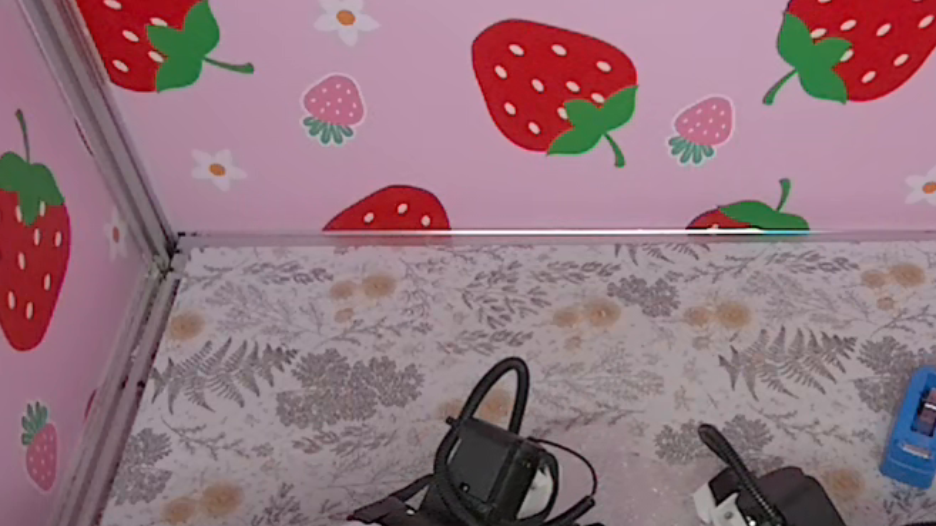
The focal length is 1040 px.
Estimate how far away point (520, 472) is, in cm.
75.0
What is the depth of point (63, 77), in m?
1.055
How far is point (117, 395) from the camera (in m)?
1.151
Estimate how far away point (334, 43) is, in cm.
107.6
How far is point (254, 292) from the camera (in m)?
1.191
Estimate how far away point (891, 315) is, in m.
1.170
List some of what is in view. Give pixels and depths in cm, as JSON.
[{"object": "blue tape dispenser", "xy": [925, 425], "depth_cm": 102.8}]
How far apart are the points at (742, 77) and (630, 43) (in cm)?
12.9
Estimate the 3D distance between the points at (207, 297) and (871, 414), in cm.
75.0
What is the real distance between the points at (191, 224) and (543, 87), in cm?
47.1
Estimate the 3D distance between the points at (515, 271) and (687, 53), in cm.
31.7
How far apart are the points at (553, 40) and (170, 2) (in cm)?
38.4
